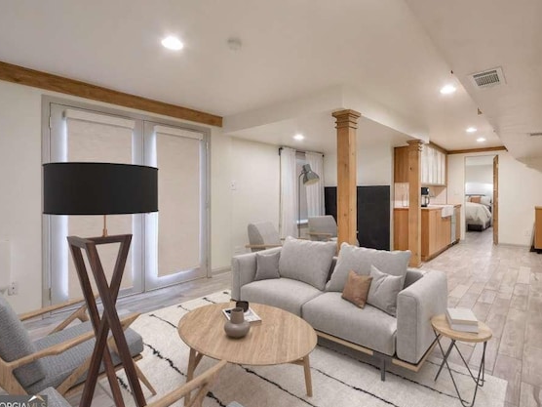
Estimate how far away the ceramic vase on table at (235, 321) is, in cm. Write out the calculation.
Edge pixels: (237, 307), (237, 339)
Actual size: about 19.8 cm
Size in the image = 339 - 307 = 32 px
Focal length: about 300 px
Depth = focal length * actual size / size in the image = 300 * 19.8 / 32 = 185.6 cm
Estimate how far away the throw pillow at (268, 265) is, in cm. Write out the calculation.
Edge pixels: (267, 251), (267, 279)
Actual size: about 30.3 cm
Size in the image = 279 - 251 = 28 px
Depth = focal length * actual size / size in the image = 300 * 30.3 / 28 = 324.6 cm
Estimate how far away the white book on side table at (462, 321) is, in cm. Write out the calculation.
Edge pixels: (446, 320), (478, 320)
Actual size: about 20.0 cm
Size in the image = 478 - 446 = 32 px
Depth = focal length * actual size / size in the image = 300 * 20.0 / 32 = 187.5 cm
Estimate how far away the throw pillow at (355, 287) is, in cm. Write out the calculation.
Edge pixels: (367, 275), (359, 307)
Actual size: about 27.1 cm
Size in the image = sqrt((367 - 359)^2 + (307 - 275)^2) = 33 px
Depth = focal length * actual size / size in the image = 300 * 27.1 / 33 = 246.4 cm
